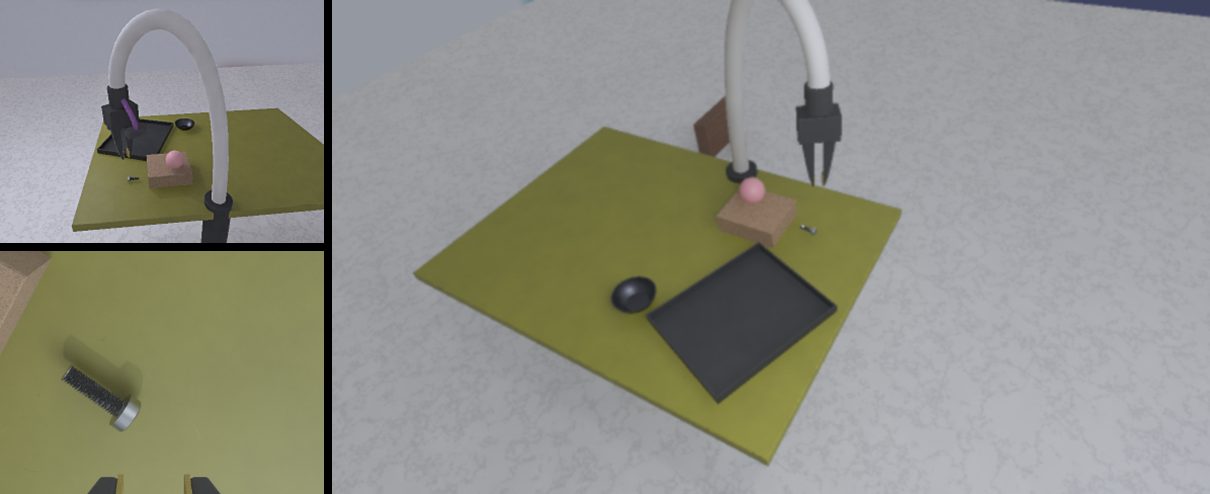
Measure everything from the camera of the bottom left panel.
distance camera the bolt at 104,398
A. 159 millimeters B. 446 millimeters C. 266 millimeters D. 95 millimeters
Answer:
C
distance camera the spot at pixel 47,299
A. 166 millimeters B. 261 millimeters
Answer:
B
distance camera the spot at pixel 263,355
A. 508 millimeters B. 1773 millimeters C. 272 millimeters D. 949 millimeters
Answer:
C
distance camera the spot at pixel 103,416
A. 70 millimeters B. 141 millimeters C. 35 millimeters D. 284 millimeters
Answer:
D
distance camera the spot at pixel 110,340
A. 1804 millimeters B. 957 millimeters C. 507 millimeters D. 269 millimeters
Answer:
D
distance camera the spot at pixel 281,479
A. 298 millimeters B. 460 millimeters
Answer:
A
